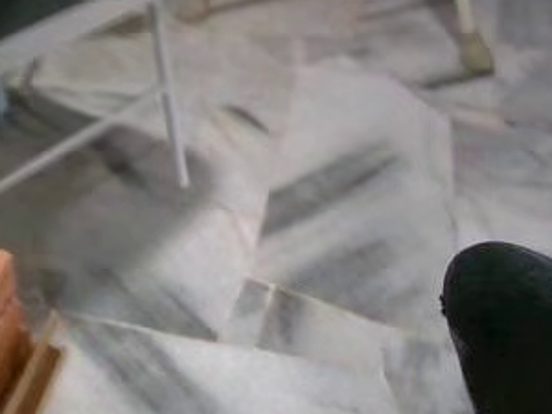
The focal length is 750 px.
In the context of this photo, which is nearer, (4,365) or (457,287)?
(457,287)

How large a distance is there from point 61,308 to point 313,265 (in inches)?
15.40

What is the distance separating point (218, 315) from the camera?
3.535 ft

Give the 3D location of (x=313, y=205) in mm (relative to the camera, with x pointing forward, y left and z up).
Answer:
(1285, -59, 3)

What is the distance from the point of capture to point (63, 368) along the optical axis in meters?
0.969

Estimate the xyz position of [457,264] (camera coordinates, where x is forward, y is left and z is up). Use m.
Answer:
(0.106, -0.024, -0.008)

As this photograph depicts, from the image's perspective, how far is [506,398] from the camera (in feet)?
0.299

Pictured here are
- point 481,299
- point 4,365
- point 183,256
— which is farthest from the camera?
point 183,256

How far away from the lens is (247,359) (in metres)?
1.027

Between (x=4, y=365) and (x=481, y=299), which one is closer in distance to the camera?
(x=481, y=299)

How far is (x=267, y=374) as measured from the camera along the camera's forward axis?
1.015m

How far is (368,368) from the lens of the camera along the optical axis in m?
1.050

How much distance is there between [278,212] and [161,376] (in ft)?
1.261

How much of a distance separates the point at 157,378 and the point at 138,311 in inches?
4.62

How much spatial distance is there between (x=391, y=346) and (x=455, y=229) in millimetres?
294

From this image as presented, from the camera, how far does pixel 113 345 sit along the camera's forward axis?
3.313 feet

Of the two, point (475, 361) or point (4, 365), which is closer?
point (475, 361)

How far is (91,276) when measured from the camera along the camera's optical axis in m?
1.094

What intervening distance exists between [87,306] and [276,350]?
277mm

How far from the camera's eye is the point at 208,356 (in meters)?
1.022

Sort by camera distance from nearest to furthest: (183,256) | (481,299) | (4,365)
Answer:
(481,299)
(4,365)
(183,256)

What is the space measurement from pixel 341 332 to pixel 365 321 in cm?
4.3

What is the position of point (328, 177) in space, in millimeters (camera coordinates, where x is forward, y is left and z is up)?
(1345, -87, 51)
